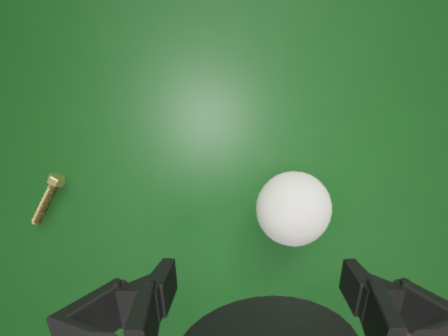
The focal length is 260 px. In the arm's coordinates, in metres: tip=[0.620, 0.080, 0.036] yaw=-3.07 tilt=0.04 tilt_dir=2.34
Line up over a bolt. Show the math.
Bolt: pixel (48, 196)
Spot straight below the gripper: (256, 248)
Gap right in the image ≈ -0.126 m
Gap up in the image ≈ 0.041 m
Image right, in the arm's axes = (cos(yaw), sin(yaw)) = (cos(-3.07), sin(-3.07)) = (-0.997, -0.072)
Image up, in the arm's axes = (-sin(yaw), cos(yaw)) = (0.072, -0.997)
Move = gap right × image right + gap up × image up = -0.126 × (-0.997, -0.072) + 0.041 × (0.072, -0.997) = (0.129, -0.032) m
Target = tip + move = (0.620, 0.080) + (0.129, -0.032) = (0.749, 0.048) m
Length of the move = √(0.129² + (-0.032)²) = 0.133 m
Lined up already (within 0.02 m)? 0.133 ≥ 0.02, so no
